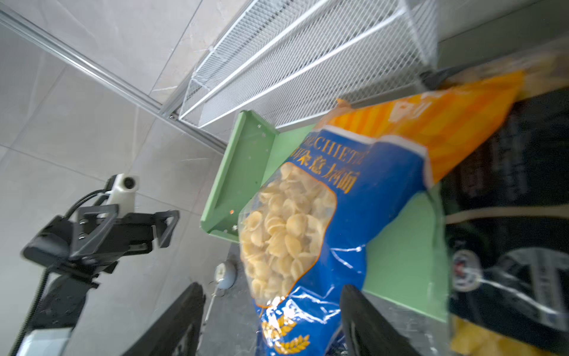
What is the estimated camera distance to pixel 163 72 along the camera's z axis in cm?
53.3

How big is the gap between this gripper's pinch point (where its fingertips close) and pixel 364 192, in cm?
8.1

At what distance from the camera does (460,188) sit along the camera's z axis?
12.4 centimetres

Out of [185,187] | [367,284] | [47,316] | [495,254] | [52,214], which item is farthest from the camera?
[185,187]

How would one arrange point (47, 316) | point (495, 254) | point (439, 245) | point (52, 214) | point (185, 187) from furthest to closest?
point (185, 187)
point (52, 214)
point (47, 316)
point (439, 245)
point (495, 254)

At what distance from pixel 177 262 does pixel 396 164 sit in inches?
33.44

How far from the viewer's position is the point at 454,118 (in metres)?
0.115

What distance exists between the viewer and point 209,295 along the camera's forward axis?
2.650ft

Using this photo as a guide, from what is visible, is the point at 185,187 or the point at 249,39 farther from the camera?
the point at 185,187

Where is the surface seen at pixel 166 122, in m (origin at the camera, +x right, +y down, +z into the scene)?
(-0.398, -0.194, 0.746)

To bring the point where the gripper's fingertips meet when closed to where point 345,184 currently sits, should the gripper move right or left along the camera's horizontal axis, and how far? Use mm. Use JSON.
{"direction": "right", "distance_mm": 55}

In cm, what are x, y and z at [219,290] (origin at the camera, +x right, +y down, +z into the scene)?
(-20.5, 40.8, 77.1)

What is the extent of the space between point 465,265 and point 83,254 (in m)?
0.415

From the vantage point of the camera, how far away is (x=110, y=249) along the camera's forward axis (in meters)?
0.319

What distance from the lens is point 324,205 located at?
0.527 ft

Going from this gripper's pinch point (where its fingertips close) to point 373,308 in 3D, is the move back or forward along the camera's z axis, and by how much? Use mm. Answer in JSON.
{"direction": "back", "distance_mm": 22}

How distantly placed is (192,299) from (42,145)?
0.769 meters

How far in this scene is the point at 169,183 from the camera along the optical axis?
0.754 m

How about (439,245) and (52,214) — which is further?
(52,214)

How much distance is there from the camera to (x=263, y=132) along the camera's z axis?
0.360 meters

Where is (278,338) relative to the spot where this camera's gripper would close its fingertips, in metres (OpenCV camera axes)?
(0.006, 0.065, 0.059)

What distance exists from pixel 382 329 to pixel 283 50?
0.966 ft

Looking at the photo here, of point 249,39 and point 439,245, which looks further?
point 249,39

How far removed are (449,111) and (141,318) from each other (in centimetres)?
94.9

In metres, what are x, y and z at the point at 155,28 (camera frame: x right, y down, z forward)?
(-0.238, -0.285, 0.406)

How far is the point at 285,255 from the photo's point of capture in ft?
0.572

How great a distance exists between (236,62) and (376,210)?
0.367 meters
